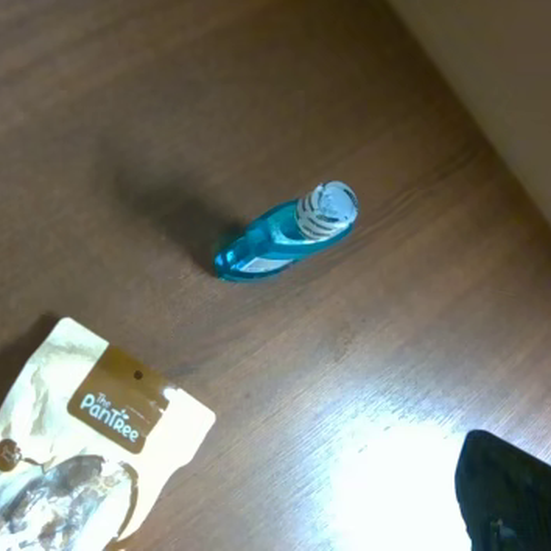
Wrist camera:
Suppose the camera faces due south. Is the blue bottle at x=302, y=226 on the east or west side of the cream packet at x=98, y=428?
west

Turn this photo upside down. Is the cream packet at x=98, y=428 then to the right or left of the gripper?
right

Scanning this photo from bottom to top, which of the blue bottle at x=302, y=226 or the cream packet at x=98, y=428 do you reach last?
the blue bottle

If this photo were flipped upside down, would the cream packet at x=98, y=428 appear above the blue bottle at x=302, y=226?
yes

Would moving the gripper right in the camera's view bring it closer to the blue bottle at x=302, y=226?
yes

